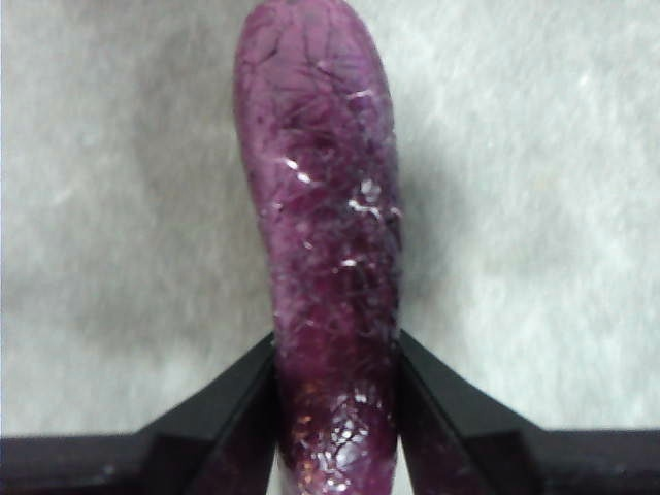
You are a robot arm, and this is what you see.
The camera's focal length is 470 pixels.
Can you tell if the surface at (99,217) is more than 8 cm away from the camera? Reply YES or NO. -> YES
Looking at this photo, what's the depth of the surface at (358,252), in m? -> 0.096 m
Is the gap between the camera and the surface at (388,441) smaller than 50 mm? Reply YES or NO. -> NO
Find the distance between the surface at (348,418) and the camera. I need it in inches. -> 3.8 in
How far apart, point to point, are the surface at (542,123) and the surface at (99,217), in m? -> 0.135 m
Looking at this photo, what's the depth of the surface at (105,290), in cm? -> 13.4 cm
